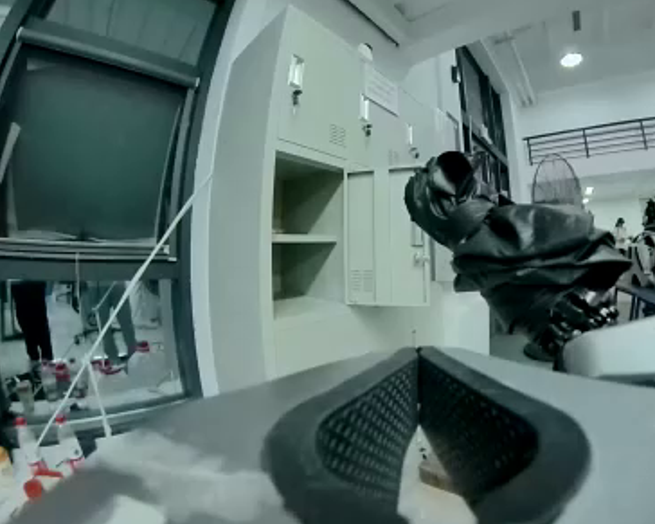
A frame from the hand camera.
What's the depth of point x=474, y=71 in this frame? around 3.70m
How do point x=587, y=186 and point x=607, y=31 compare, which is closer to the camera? point x=607, y=31
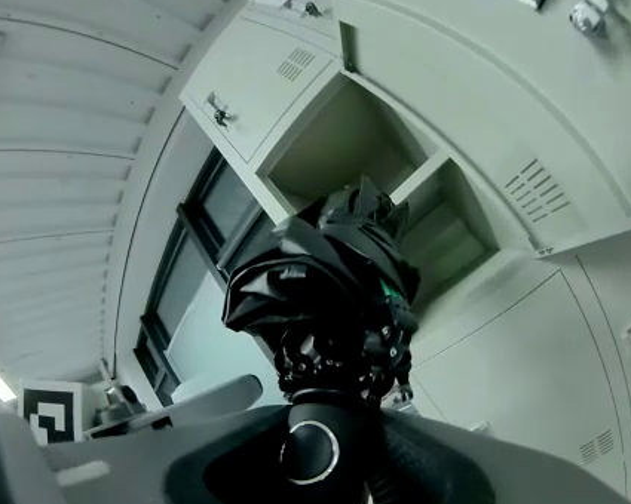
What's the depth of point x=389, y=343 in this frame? around 0.09m
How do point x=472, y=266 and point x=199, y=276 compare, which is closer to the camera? point x=472, y=266
